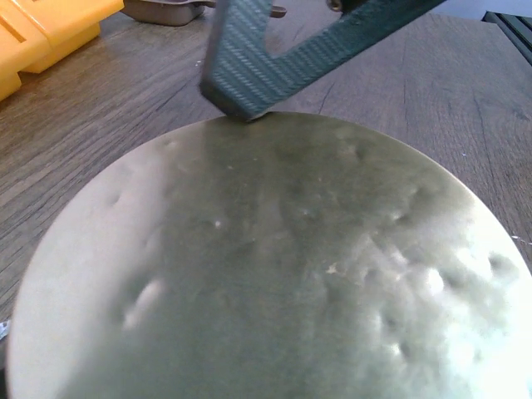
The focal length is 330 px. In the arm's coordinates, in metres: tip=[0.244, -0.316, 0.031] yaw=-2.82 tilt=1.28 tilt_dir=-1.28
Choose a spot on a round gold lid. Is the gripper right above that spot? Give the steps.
Round gold lid: pixel (287, 255)
Going straight down, the gripper lands at: (271, 320)
Offset right in the picture: about -0.001 m
Offset up in the picture: about -0.012 m (as if seen from straight overhead; perspective puts the point's pixel above the landing spot)
Picture right, in the arm's axes = (cos(yaw), sin(yaw)) = (cos(-2.82), sin(-2.82)) = (-0.949, -0.316)
Picture up, in the arm's axes = (-sin(yaw), cos(yaw)) = (0.316, -0.949)
Move = offset right * picture right + offset up * picture up = -0.001 * (-0.949, -0.316) + (-0.012) * (0.316, -0.949) = (-0.003, 0.012) m
New position = tip + move = (0.244, -0.316) + (-0.003, 0.012) = (0.241, -0.304) m
Distance to move = sqrt((-0.003)^2 + 0.012^2) = 0.012 m
Lined up (within 0.02 m)? 0.012 < 0.02, so yes
